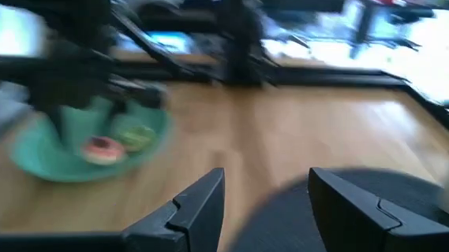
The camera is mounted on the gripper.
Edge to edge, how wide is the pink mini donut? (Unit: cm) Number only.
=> 3.5
